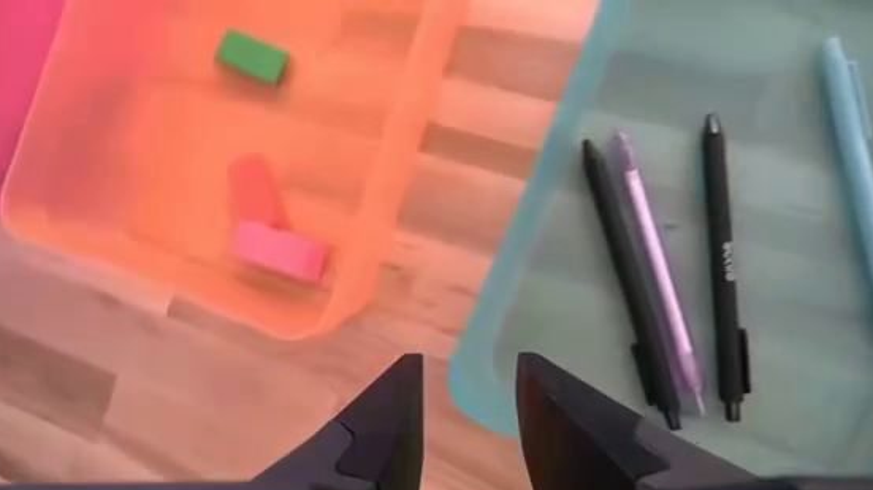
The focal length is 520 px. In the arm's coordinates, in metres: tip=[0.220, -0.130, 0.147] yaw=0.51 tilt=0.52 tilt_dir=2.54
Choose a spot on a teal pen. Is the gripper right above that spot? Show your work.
Teal pen: pixel (845, 88)
Going straight down, the gripper lands at: (524, 352)
Offset right in the picture ≈ 0.151 m
Offset up in the picture ≈ 0.125 m
Picture right, in the arm's axes = (cos(yaw), sin(yaw)) = (cos(0.51), sin(0.51)) = (0.873, 0.488)
Picture up, in the arm's axes = (-sin(yaw), cos(yaw)) = (-0.488, 0.873)
Move = offset right * picture right + offset up * picture up = 0.151 * (0.873, 0.488) + 0.125 * (-0.488, 0.873) = (0.071, 0.183) m
New position = tip + move = (0.220, -0.130) + (0.071, 0.183) = (0.291, 0.053) m
Distance to move = sqrt(0.071^2 + 0.183^2) = 0.196 m
Lined up (within 0.02 m)? 0.196 >= 0.02, so no
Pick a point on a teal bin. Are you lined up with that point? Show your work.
Teal bin: pixel (686, 57)
Going straight down, the gripper lands at: (524, 352)
Offset right in the picture ≈ 0.084 m
Offset up in the picture ≈ 0.149 m
Picture right, in the arm's axes = (cos(yaw), sin(yaw)) = (cos(0.51), sin(0.51)) = (0.873, 0.488)
Picture up, in the arm's axes = (-sin(yaw), cos(yaw)) = (-0.488, 0.873)
Move = offset right * picture right + offset up * picture up = 0.084 * (0.873, 0.488) + 0.149 * (-0.488, 0.873) = (0.001, 0.171) m
New position = tip + move = (0.220, -0.130) + (0.001, 0.171) = (0.221, 0.041) m
Distance to move = sqrt(0.001^2 + 0.171^2) = 0.171 m
Lined up (within 0.02 m)? 0.171 >= 0.02, so no
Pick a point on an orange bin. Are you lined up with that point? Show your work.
Orange bin: pixel (148, 116)
Going straight down, the gripper lands at: (524, 352)
Offset right in the picture ≈ -0.228 m
Offset up in the picture ≈ 0.145 m
Picture right, in the arm's axes = (cos(yaw), sin(yaw)) = (cos(0.51), sin(0.51)) = (0.873, 0.488)
Picture up, in the arm's axes = (-sin(yaw), cos(yaw)) = (-0.488, 0.873)
Move = offset right * picture right + offset up * picture up = -0.228 * (0.873, 0.488) + 0.145 * (-0.488, 0.873) = (-0.270, 0.015) m
New position = tip + move = (0.220, -0.130) + (-0.270, 0.015) = (-0.050, -0.115) m
Distance to move = sqrt((-0.270)^2 + 0.015^2) = 0.270 m
Lined up (within 0.02 m)? 0.270 >= 0.02, so no
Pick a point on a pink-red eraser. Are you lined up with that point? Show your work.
Pink-red eraser: pixel (292, 254)
Going straight down, the gripper lands at: (524, 352)
Offset right in the picture ≈ -0.123 m
Offset up in the picture ≈ 0.053 m
Picture right, in the arm's axes = (cos(yaw), sin(yaw)) = (cos(0.51), sin(0.51)) = (0.873, 0.488)
Picture up, in the arm's axes = (-sin(yaw), cos(yaw)) = (-0.488, 0.873)
Move = offset right * picture right + offset up * picture up = -0.123 * (0.873, 0.488) + 0.053 * (-0.488, 0.873) = (-0.133, -0.014) m
New position = tip + move = (0.220, -0.130) + (-0.133, -0.014) = (0.087, -0.144) m
Distance to move = sqrt((-0.133)^2 + (-0.014)^2) = 0.134 m
Lined up (within 0.02 m)? 0.134 >= 0.02, so no
